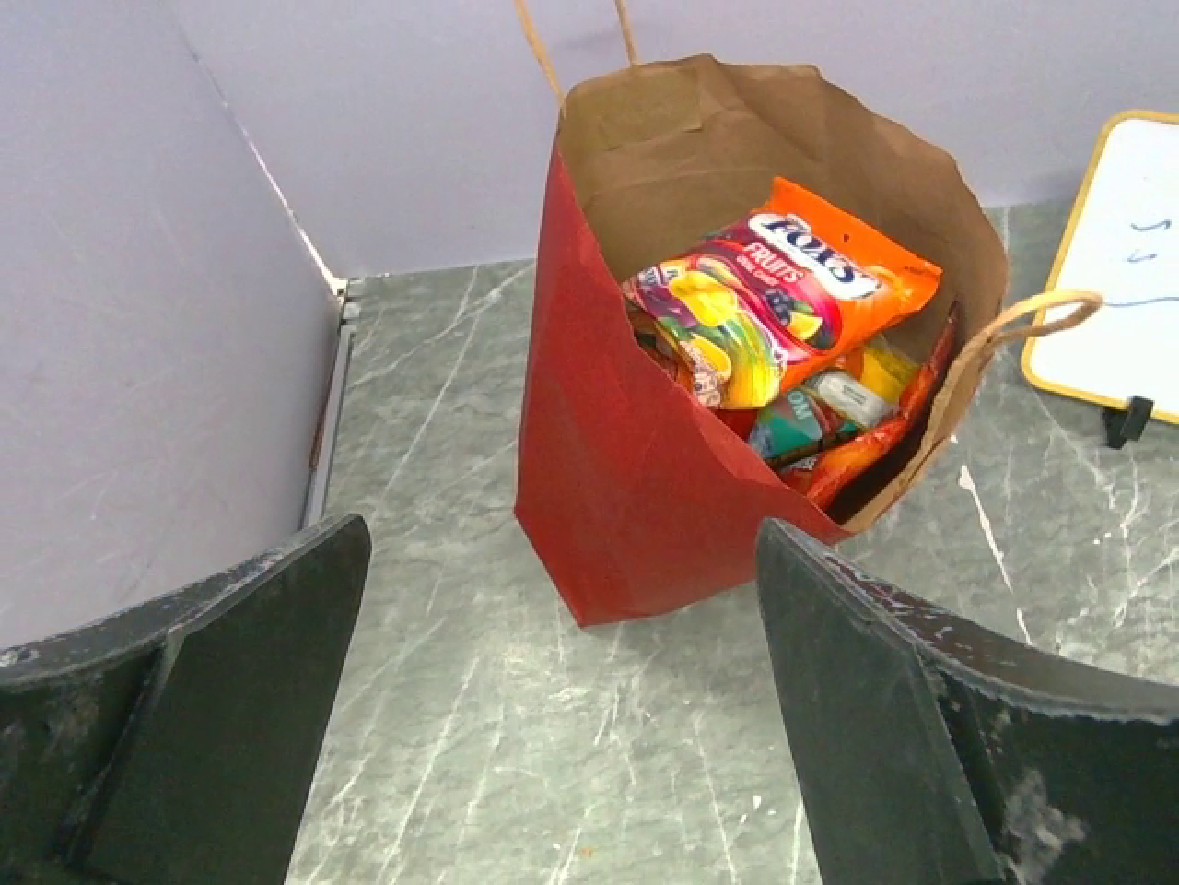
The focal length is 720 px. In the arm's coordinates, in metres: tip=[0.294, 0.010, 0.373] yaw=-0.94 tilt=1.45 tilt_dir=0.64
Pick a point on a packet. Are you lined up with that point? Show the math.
Packet: at (800, 281)
Spot straight below the gripper: (649, 793)
Offset right in the image ≈ 0.097 m
Offset up in the image ≈ 0.225 m
Image right, in the arm's axes = (cos(yaw), sin(yaw)) = (cos(-0.94), sin(-0.94)) = (0.590, -0.808)
Image up, in the arm's axes = (-sin(yaw), cos(yaw)) = (0.808, 0.590)
Move = offset right × image right + offset up × image up = 0.097 × (0.590, -0.808) + 0.225 × (0.808, 0.590) = (0.239, 0.054) m
Target = tip + move = (0.294, 0.010) + (0.239, 0.054) = (0.533, 0.064) m
Distance to move = √(0.239² + 0.054²) = 0.245 m
Lined up (within 0.02 m)? 0.245 ≥ 0.02, so no
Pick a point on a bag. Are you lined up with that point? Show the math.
Bag: at (645, 498)
Spot straight below the gripper: (649, 793)
Offset right in the image ≈ 0.008 m
Offset up in the image ≈ 0.109 m
Image right, in the arm's axes = (cos(yaw), sin(yaw)) = (cos(-0.94), sin(-0.94)) = (0.590, -0.808)
Image up, in the arm's axes = (-sin(yaw), cos(yaw)) = (0.808, 0.590)
Move = offset right × image right + offset up × image up = 0.008 × (0.590, -0.808) + 0.109 × (0.808, 0.590) = (0.093, 0.058) m
Target = tip + move = (0.294, 0.010) + (0.093, 0.058) = (0.387, 0.068) m
Distance to move = √(0.093² + 0.058²) = 0.110 m
Lined up (within 0.02 m)? 0.110 ≥ 0.02, so no
